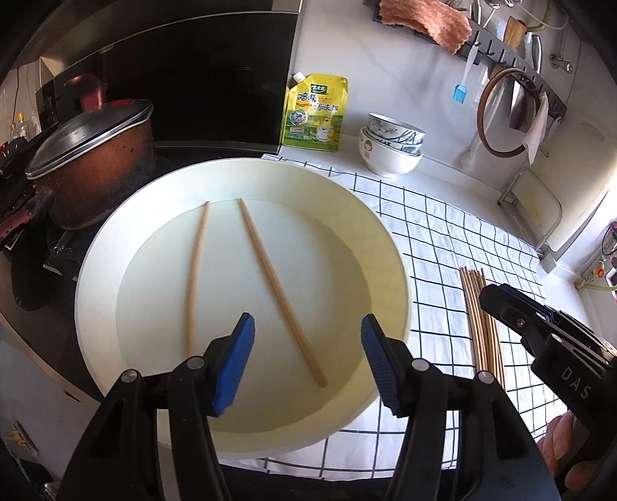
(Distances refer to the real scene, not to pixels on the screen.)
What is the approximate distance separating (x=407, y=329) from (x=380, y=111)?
1.561 feet

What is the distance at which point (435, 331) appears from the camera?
243 mm

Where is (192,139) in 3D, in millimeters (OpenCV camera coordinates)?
(-252, -259, 424)

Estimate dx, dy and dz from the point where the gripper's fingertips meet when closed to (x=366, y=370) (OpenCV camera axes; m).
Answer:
(0.046, 0.054, 0.038)

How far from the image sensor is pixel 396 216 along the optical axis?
0.364 meters

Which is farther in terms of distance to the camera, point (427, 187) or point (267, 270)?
point (427, 187)

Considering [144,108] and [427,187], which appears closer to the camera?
[144,108]

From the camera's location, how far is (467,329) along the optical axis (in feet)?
0.818

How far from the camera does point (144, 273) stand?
0.201m

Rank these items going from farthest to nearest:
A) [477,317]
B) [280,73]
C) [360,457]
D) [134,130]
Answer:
[280,73]
[477,317]
[134,130]
[360,457]

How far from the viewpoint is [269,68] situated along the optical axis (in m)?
0.314

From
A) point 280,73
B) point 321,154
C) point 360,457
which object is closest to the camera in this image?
point 360,457

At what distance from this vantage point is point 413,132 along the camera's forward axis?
34.3cm

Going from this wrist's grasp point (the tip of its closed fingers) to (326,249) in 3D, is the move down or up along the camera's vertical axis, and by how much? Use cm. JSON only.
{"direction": "up", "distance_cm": 4.5}

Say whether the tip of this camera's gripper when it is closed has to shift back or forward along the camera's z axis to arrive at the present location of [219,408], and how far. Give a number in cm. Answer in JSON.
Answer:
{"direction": "back", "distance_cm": 6.7}

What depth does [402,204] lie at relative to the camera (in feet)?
1.260

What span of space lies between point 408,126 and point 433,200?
17.3 cm

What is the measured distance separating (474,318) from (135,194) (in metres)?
0.437

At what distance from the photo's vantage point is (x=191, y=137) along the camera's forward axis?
419 mm

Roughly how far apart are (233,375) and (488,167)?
2.362 ft

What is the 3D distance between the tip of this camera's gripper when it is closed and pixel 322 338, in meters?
0.074

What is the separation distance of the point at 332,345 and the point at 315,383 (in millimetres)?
37

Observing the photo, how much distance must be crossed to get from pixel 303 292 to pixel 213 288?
8.5 cm

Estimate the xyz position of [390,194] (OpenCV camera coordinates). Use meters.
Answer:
(0.146, -0.113, 0.390)

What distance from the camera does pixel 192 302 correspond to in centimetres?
19.2

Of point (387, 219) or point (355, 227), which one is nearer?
point (355, 227)

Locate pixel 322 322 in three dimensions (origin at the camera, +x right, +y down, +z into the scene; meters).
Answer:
(0.013, 0.057, 0.205)
